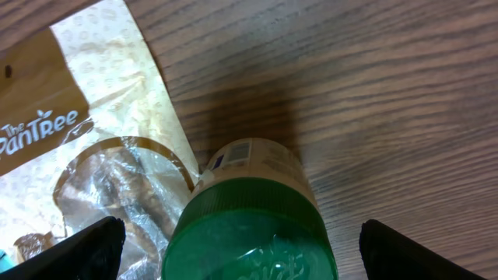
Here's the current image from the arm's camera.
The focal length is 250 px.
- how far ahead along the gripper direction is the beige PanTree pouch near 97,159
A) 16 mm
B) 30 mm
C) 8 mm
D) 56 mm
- D
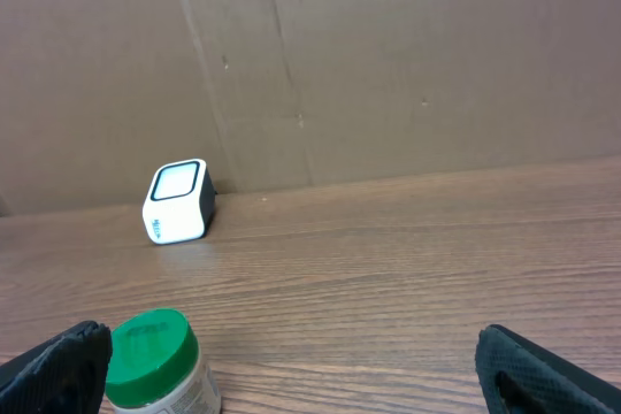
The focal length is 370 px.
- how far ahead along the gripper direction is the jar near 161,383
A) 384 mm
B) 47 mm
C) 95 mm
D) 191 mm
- C
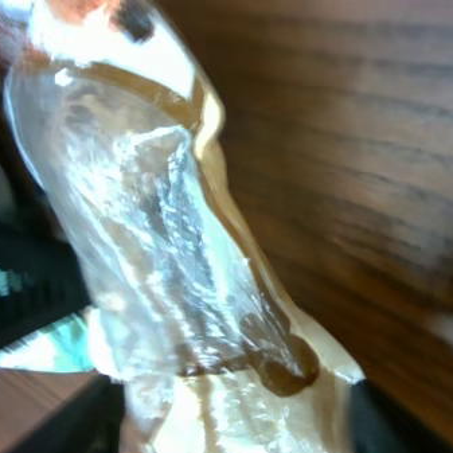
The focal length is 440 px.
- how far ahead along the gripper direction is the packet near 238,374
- 20 mm
